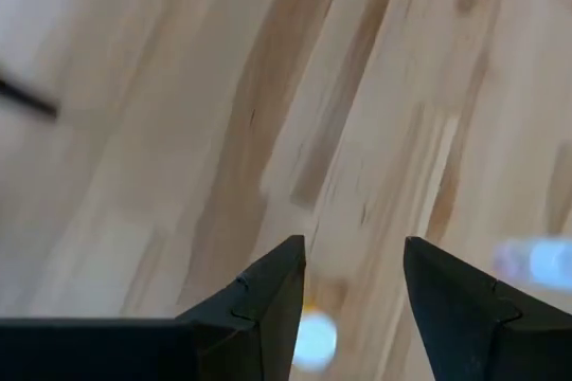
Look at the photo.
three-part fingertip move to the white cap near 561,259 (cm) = right 14.0, down 6.0 and forward 9.6
